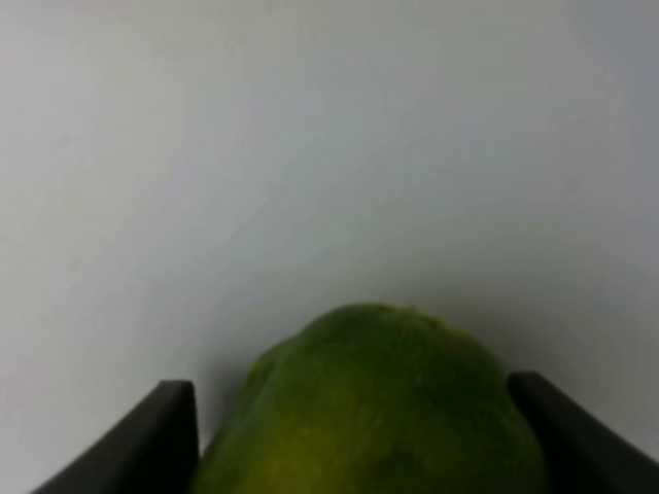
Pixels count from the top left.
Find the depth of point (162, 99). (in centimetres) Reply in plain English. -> The distance between the lens and point (162, 99) is 13.7 cm.
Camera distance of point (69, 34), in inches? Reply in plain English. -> The range from the camera to point (69, 34) is 5.4 in.
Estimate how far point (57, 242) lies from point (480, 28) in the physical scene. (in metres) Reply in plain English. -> The 3D distance between point (480, 28) and point (57, 242) comes to 0.104 m.
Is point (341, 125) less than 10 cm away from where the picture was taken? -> No.
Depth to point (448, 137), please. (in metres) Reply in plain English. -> The camera sees point (448, 137) at a depth of 0.137 m.
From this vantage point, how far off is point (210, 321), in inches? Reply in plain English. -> Point (210, 321) has a depth from the camera of 5.6 in.
